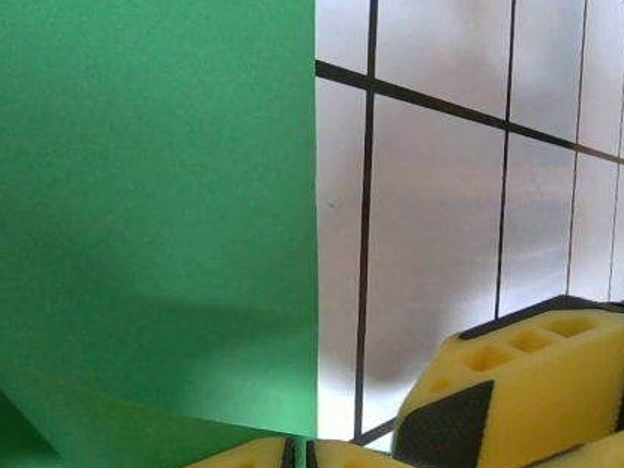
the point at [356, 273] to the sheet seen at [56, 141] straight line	91 millimetres
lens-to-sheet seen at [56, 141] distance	92 millimetres
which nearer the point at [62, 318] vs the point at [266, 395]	The point at [62, 318]
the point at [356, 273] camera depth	162 millimetres
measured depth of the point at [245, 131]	124 millimetres
